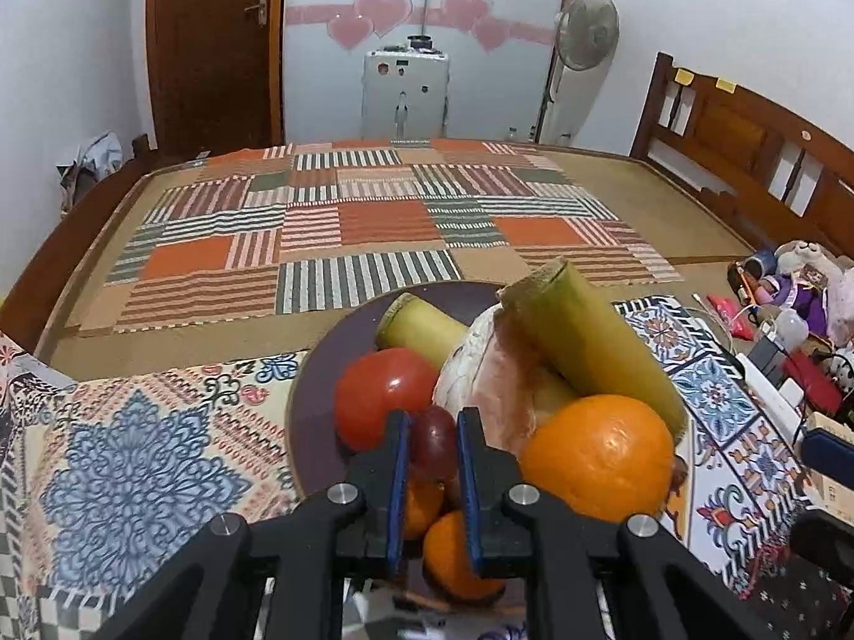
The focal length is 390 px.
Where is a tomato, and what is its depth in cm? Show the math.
Location: (382, 395)
Endpoints: (334, 426), (424, 357)
Apparent size = sqrt((424 - 334)**2 + (426 - 357)**2) = 113 px
Real size ~ 4.7 cm
Depth = focal length * real size / apparent size = 390 * 4.7 / 113 = 16.2 cm
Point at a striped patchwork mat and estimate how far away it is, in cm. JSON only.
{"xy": [372, 226], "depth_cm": 70.4}
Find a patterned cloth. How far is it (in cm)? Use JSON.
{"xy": [121, 470], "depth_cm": 14.6}
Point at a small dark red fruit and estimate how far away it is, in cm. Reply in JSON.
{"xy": [434, 442], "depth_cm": 11.3}
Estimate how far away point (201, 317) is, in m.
0.486
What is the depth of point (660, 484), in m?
0.103
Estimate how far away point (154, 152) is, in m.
1.900
